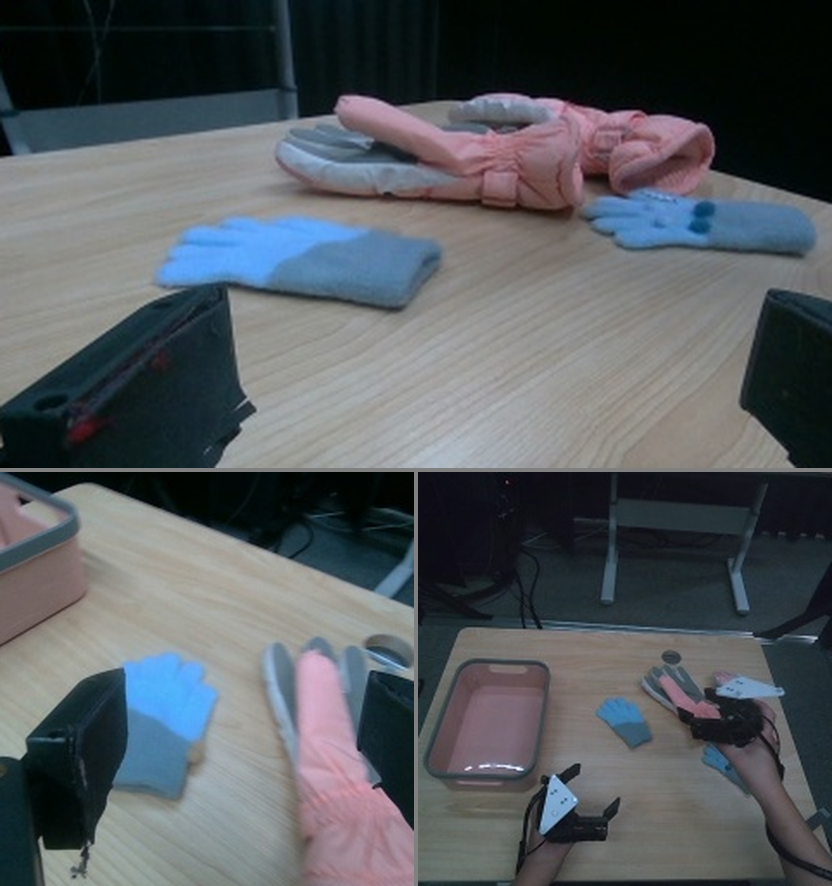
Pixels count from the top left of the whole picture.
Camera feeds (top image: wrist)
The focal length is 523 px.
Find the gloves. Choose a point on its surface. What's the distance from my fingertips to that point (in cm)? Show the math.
Where the fingertips would meet: at (485, 322), depth ≈ 11.4 cm
Gloves: at (293, 257), depth ≈ 25.4 cm
Ahead = object depth - fingertip depth = 25.4 - 11.4 = 14.0 cm
Right of the fingertips ≈ -8.2 cm
Down from the fingertips ≈ -2.2 cm
Straight-line distance = √(ahead² + right² + down²) = √(14.0² + (-8.2)² + (-2.2)²) = 16.4 cm
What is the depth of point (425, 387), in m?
0.196
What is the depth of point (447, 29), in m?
1.595
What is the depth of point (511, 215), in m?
0.346
